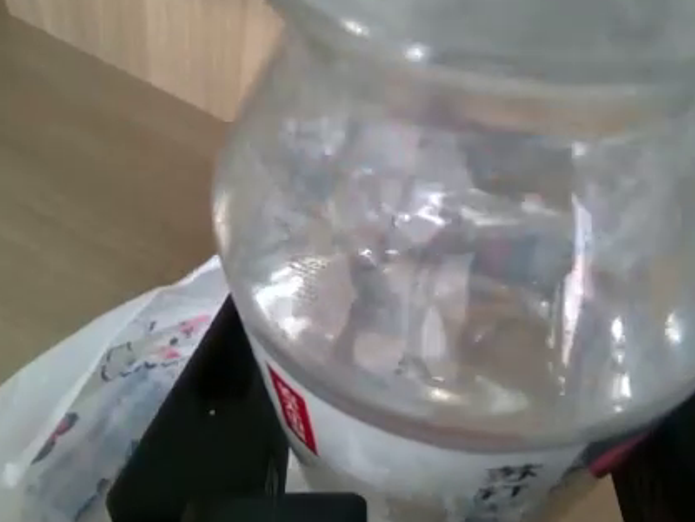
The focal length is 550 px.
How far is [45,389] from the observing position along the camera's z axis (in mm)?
293

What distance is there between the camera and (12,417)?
0.934ft

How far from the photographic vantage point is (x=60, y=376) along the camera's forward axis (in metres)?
0.296

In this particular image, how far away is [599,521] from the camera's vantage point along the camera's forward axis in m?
0.326
